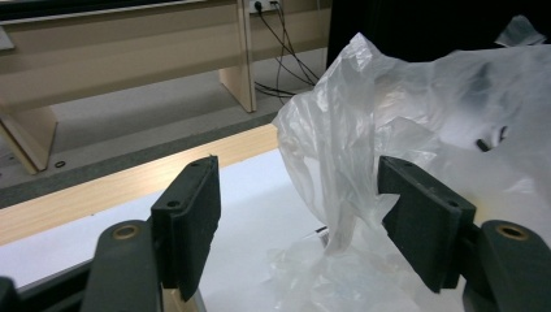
| farther one between the spot at (113, 46) and the spot at (234, 172) | the spot at (113, 46) |
| direct distance the spot at (235, 169)–the spot at (412, 299) | 25.8 cm |
| distance camera to the spot at (151, 98) | 207.0 cm |
